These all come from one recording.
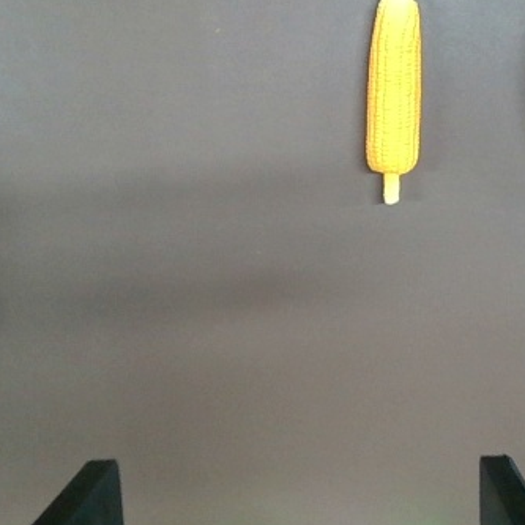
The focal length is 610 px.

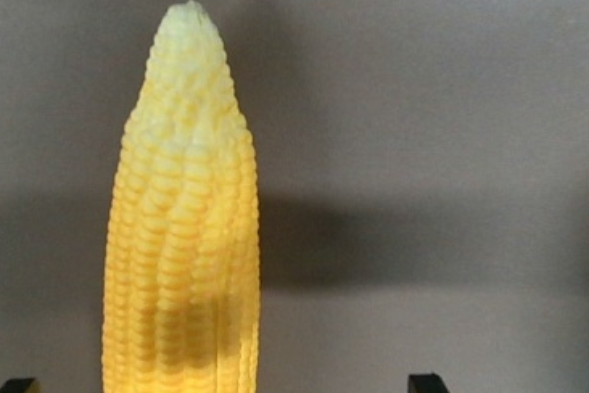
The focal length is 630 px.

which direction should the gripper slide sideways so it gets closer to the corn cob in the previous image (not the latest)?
right
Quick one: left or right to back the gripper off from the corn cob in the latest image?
right
